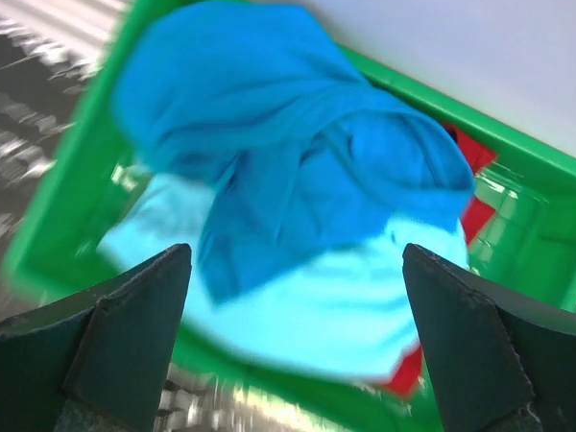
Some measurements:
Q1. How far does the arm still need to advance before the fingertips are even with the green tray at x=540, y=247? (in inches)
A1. 3.4

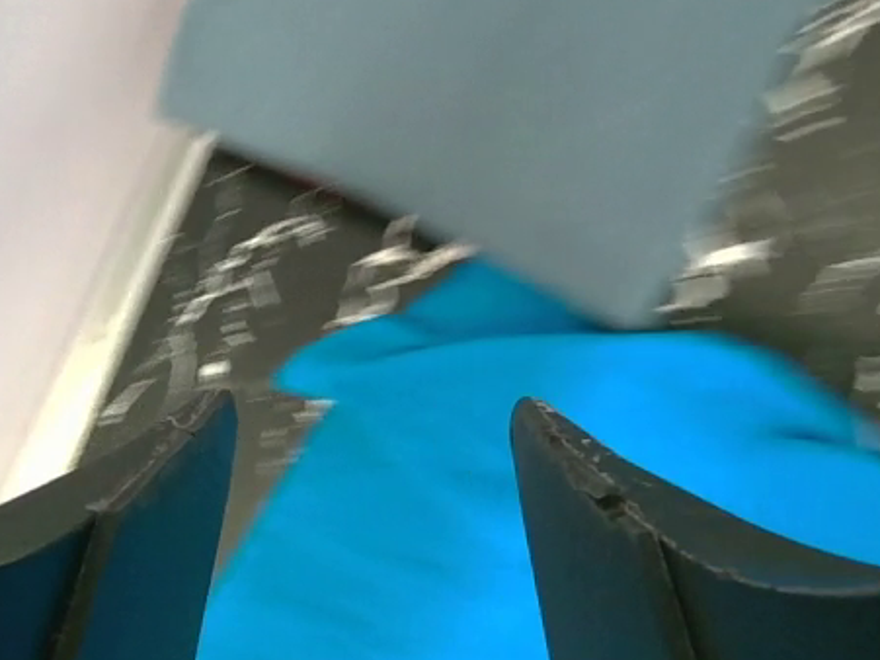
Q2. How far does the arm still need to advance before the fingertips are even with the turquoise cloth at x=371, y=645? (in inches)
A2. 0.9

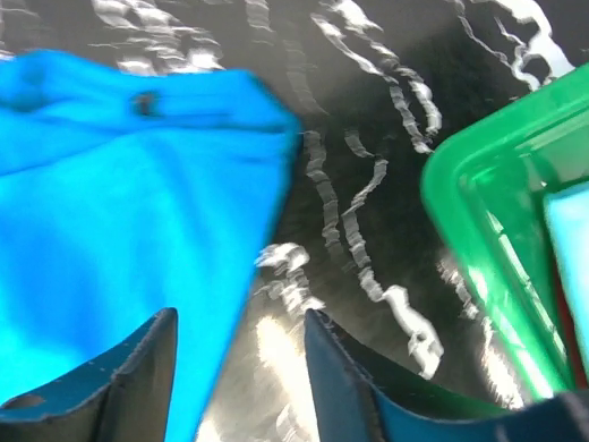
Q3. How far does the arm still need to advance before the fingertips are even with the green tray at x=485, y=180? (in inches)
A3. 3.4

